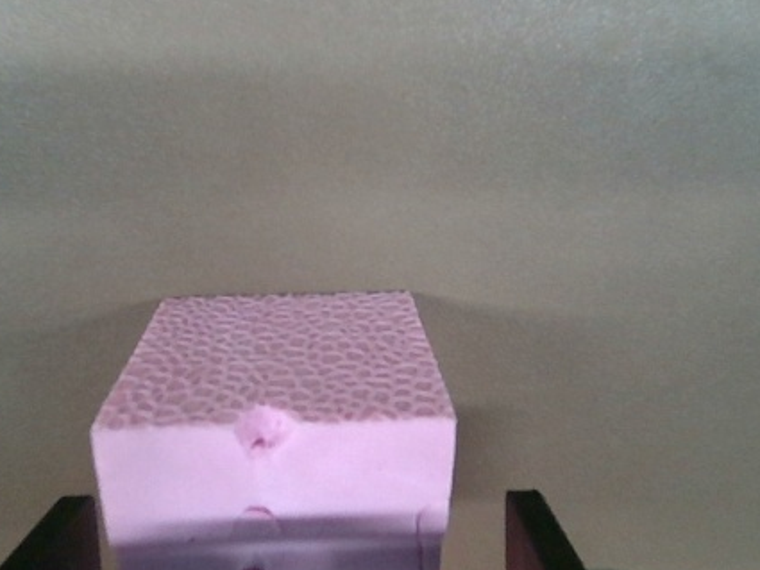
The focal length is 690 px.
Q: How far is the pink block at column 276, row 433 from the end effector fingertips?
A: Approximately 5.8 cm
